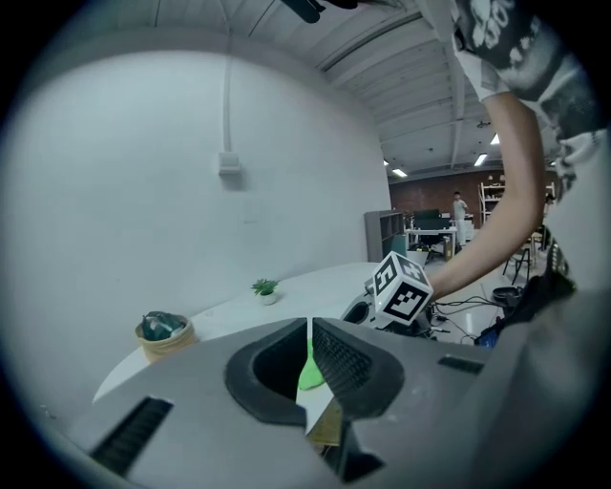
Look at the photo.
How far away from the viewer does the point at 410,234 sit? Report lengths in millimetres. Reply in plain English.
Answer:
3208mm or so.
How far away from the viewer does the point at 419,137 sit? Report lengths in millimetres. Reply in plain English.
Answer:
2262mm or so.
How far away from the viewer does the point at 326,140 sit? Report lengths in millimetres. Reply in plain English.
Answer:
940mm or so.
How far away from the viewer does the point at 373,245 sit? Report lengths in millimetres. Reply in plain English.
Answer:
1276mm or so.
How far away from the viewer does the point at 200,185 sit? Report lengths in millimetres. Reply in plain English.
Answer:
480mm or so.
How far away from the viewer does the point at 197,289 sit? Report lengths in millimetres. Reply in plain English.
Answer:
484mm or so.
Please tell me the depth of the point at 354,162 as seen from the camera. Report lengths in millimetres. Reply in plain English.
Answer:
It's 1187mm away.
